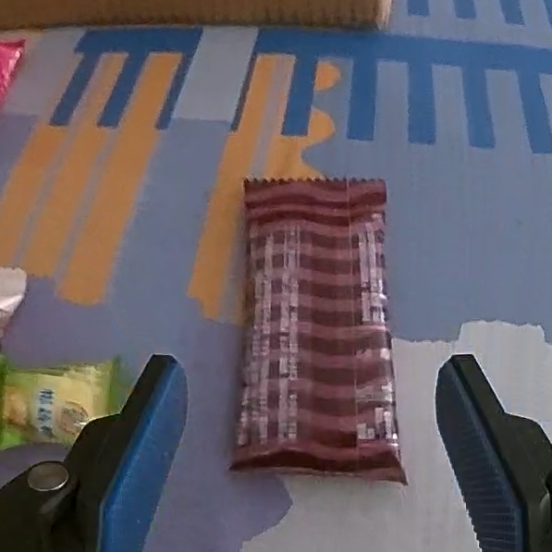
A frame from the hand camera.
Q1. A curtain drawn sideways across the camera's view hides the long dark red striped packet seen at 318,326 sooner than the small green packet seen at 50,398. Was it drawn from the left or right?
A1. right

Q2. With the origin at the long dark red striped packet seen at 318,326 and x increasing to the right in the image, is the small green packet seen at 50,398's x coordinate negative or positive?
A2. negative

